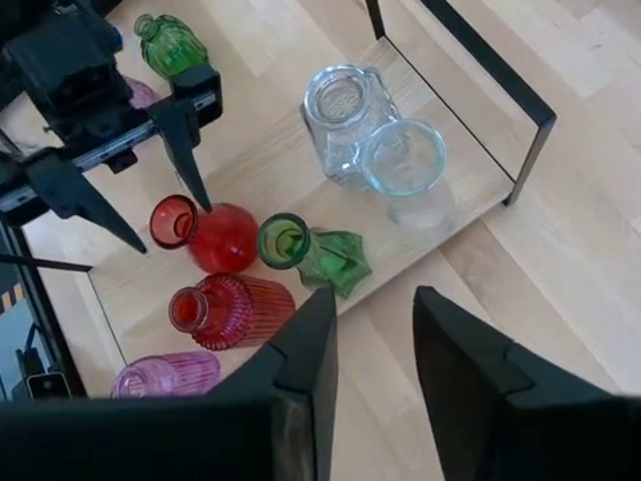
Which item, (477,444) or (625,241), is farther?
(625,241)

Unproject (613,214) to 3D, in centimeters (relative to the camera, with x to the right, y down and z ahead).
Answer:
(25.4, -2.2, 36.7)

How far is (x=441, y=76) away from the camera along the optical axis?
17.24 inches

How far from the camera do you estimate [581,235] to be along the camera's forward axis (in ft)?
1.222

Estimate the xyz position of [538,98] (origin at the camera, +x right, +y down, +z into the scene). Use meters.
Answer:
(0.118, -0.077, 0.230)

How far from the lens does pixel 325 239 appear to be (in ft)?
1.095

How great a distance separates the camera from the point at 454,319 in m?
0.084

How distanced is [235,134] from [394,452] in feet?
1.222

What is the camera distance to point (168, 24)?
0.490 metres

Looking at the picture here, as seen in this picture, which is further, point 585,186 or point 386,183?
point 585,186

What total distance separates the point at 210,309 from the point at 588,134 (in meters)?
0.360

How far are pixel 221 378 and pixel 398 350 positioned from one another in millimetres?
169

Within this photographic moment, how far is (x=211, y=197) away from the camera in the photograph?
0.445 meters

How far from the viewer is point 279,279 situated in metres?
0.406

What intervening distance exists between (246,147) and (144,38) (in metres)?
0.188

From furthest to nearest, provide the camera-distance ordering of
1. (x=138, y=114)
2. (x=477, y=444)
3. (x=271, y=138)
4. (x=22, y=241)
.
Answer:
(x=22, y=241) > (x=271, y=138) > (x=138, y=114) > (x=477, y=444)

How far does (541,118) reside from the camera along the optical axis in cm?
23.1

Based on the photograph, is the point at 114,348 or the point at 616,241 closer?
the point at 616,241

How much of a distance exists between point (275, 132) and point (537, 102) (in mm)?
265

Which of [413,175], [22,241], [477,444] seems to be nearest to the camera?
[477,444]

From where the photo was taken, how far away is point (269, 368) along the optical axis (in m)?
0.067

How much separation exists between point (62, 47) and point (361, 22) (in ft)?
1.077

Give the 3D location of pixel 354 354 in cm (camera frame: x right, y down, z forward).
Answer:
(3.3, 11.0, 41.5)
